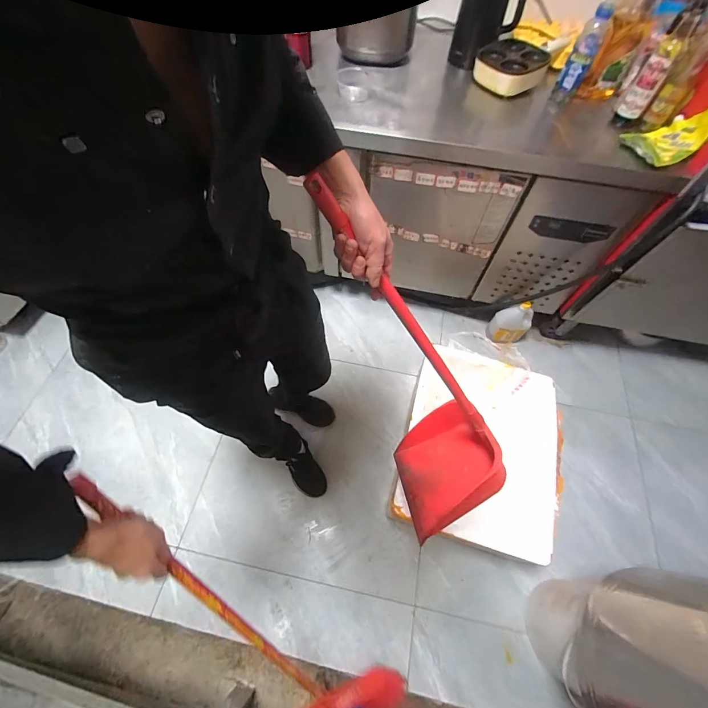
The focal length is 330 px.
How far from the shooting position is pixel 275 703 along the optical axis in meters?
0.945

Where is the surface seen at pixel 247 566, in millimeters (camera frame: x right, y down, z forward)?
(-352, 703, 1101)

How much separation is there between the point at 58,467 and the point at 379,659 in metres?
1.083

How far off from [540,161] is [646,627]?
4.122ft

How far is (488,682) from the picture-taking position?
99.8cm

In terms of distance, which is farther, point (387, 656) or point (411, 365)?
point (411, 365)

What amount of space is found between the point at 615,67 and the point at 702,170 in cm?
43.3

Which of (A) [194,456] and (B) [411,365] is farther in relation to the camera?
(B) [411,365]

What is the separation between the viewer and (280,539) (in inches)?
45.19

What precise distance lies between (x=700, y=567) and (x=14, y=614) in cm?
223.9

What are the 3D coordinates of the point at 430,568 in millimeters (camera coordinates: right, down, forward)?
(254, 717, 1112)

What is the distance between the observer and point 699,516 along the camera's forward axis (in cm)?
121.0

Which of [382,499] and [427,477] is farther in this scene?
[382,499]

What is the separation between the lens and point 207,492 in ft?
3.948

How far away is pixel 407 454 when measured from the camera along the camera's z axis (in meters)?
0.876

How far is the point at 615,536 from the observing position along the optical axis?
117.5 centimetres

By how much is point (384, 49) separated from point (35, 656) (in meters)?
2.175

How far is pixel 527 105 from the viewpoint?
1083 mm

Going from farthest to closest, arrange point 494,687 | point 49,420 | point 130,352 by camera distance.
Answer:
point 49,420
point 494,687
point 130,352

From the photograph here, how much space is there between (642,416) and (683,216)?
2.658 feet

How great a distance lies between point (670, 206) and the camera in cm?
93.5

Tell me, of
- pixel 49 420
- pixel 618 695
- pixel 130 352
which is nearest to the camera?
pixel 130 352

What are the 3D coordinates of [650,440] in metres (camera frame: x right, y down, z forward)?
(1.175, 0.344, 1.319)
